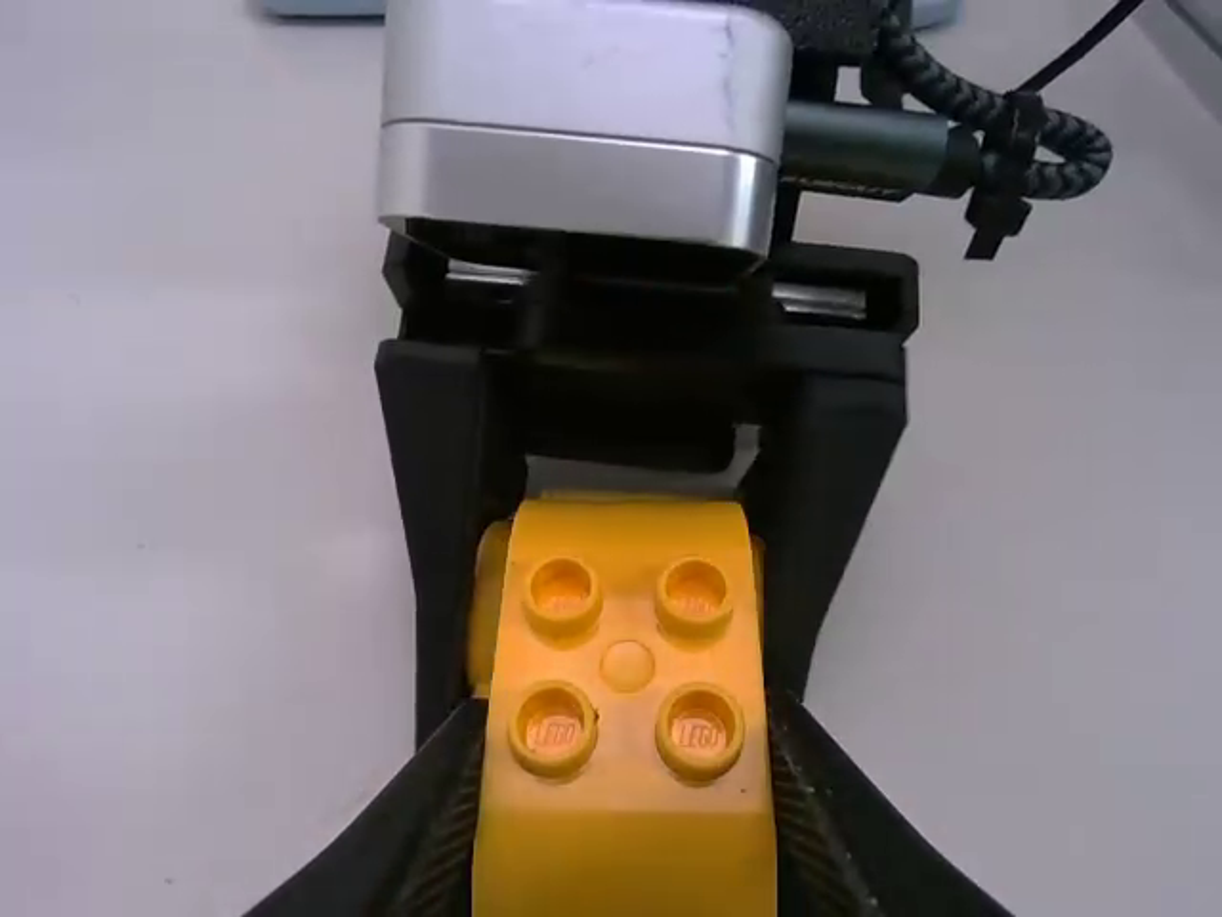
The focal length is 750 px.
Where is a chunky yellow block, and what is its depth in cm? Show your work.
Location: (625, 803)
Edge pixels: (489, 707), (764, 707)
Size in pixels = 764 - 489 = 275 px
Actual size ≈ 3.3 cm
Distance from the camera = focal length × actual size / size in pixels = 750 × 3.3 / 275 = 9.0 cm
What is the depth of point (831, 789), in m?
0.07
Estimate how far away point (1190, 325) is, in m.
0.24
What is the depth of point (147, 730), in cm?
15.8
